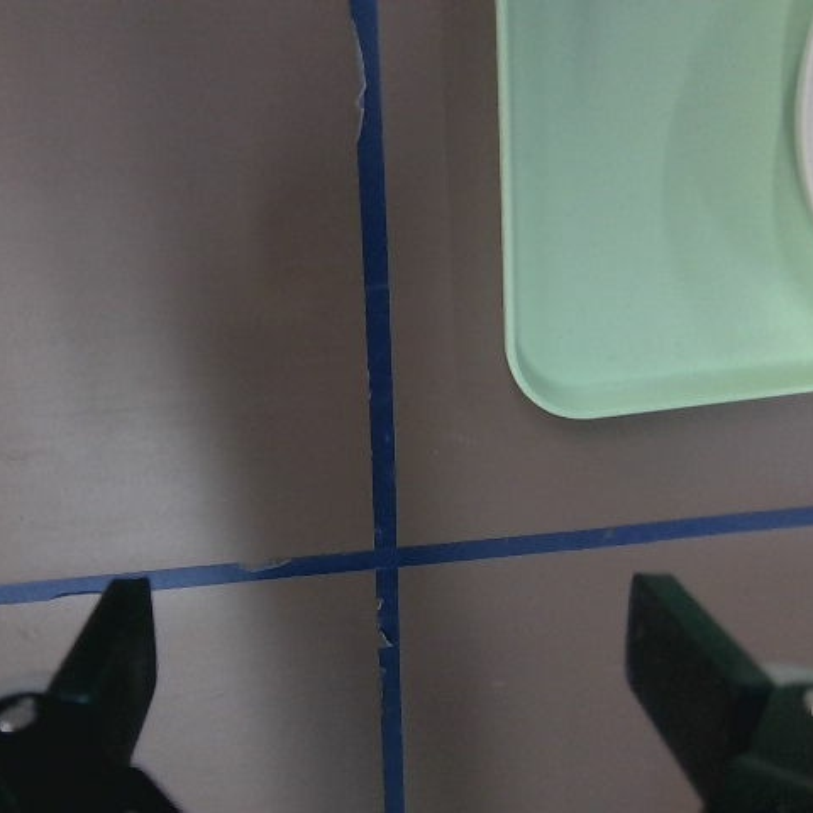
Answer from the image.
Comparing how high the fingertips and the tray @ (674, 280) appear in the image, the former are lower.
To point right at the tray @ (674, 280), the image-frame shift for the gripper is up.
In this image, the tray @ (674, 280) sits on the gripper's right.
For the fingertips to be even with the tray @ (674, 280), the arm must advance 17.9 cm.
